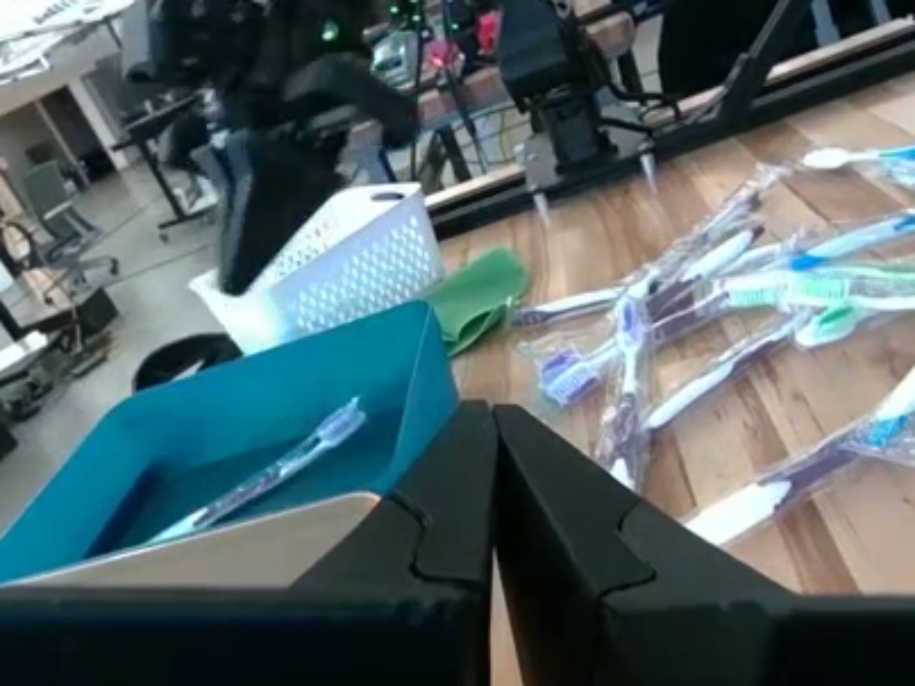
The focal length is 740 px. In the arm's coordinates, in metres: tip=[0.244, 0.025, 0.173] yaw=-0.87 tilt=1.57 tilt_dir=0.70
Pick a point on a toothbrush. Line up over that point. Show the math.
Toothbrush: pixel (341, 425)
Going straight down, the gripper lands: below the picture
Error right in the picture ≈ -0.130 m
Error up in the picture ≈ 0.333 m
Picture right, in the arm's axes = (cos(yaw), sin(yaw)) = (cos(-0.87), sin(-0.87)) = (0.645, -0.764)
Picture up, in the arm's axes = (-sin(yaw), cos(yaw)) = (0.764, 0.645)
Move = error right * picture right + error up * picture up = -0.130 * (0.645, -0.764) + 0.333 * (0.764, 0.645) = (0.171, 0.314) m
Goal = tip + move = (0.244, 0.025) + (0.171, 0.314) = (0.415, 0.339) m
Distance to move = sqrt(0.171^2 + 0.314^2) = 0.358 m
Lined up already (within 0.02 m)? 0.358 >= 0.02, so no
